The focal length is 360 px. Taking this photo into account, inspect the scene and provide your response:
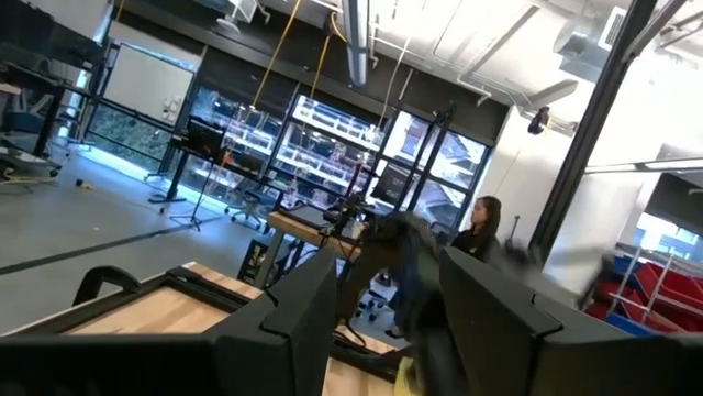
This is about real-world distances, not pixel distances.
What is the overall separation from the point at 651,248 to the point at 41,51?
6094mm

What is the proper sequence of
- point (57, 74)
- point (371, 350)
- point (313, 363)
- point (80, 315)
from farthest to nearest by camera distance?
point (57, 74)
point (371, 350)
point (80, 315)
point (313, 363)

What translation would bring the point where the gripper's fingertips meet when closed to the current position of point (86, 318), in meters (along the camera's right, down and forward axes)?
(-0.443, 0.169, 0.456)

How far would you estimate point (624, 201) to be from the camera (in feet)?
12.283

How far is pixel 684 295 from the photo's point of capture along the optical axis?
3349 millimetres

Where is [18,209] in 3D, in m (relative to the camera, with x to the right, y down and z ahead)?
(-2.388, 0.057, 2.492)

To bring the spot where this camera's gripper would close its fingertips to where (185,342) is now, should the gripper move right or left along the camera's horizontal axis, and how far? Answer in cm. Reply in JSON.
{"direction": "left", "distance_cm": 2.7}

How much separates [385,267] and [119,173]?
473.0 centimetres

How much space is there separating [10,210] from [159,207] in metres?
1.348

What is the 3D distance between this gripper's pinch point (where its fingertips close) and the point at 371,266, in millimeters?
550

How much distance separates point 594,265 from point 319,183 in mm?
3248

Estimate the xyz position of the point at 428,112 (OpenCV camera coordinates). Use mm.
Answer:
(989, -1189, 4768)

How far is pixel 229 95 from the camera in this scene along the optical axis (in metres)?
4.557

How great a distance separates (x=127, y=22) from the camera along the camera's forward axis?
4.449 metres

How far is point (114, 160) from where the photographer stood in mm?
4375

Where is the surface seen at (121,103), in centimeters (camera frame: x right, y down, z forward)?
(-292.4, -121.9, 440.3)

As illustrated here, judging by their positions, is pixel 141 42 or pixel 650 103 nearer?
pixel 650 103

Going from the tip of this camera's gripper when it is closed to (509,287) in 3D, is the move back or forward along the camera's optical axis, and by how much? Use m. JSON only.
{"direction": "back", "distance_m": 0.033}

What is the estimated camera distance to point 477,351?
80mm

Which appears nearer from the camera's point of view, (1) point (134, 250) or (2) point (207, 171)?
(1) point (134, 250)

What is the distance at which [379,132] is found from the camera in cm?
469.2

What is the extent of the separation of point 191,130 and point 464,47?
3.128 meters

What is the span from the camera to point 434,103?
4.775 meters

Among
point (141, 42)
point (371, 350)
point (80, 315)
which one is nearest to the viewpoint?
point (80, 315)

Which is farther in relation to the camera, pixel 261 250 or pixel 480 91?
pixel 480 91

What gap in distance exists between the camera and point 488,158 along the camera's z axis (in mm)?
4856

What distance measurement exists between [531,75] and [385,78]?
176.0 cm
